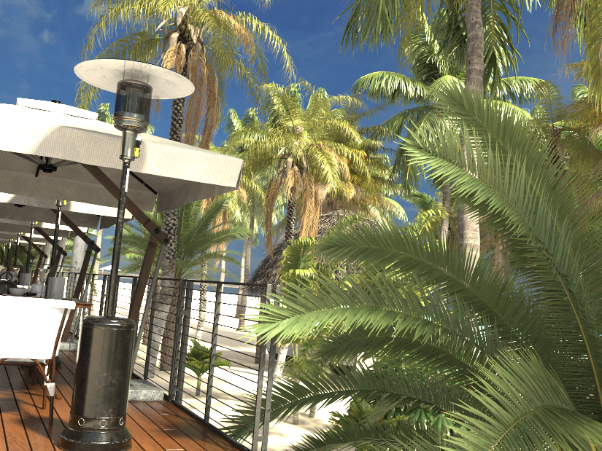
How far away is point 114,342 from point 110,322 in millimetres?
115

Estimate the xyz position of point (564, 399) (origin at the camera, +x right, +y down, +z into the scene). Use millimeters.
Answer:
(1313, 870, 3226)

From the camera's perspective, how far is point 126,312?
181ft

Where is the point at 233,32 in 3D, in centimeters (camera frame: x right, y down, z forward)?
(-181, -514, 1726)

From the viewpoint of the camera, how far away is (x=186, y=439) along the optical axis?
13.0 ft

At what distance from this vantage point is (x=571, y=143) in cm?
1828

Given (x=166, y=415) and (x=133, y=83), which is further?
(x=166, y=415)

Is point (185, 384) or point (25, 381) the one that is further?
point (185, 384)

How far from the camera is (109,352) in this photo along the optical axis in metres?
3.55

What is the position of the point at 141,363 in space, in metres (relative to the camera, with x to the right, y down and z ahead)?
(-5.35, 4.64, 21.52)

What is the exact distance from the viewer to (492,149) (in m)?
4.56

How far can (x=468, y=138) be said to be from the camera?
11.4 feet

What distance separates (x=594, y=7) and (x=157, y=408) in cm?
788

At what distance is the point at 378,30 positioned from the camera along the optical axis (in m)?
11.6

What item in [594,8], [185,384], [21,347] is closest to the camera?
[21,347]

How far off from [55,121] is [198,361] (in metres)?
12.0

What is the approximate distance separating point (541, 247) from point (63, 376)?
175 inches

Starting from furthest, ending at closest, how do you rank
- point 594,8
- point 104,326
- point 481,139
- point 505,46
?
point 505,46 > point 594,8 > point 481,139 > point 104,326

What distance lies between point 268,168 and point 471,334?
1897 cm

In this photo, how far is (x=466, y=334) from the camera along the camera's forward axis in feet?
13.0

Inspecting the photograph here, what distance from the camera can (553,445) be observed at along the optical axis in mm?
2552

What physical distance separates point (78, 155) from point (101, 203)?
8.04ft

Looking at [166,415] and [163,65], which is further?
[163,65]
